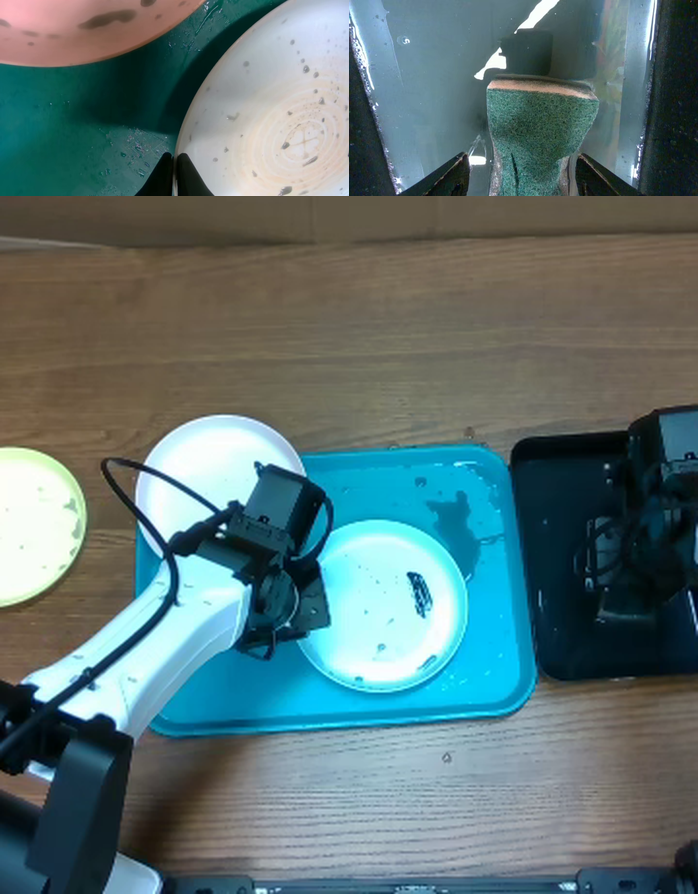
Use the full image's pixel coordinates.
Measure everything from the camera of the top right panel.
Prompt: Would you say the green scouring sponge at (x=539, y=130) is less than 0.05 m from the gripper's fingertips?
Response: Yes.

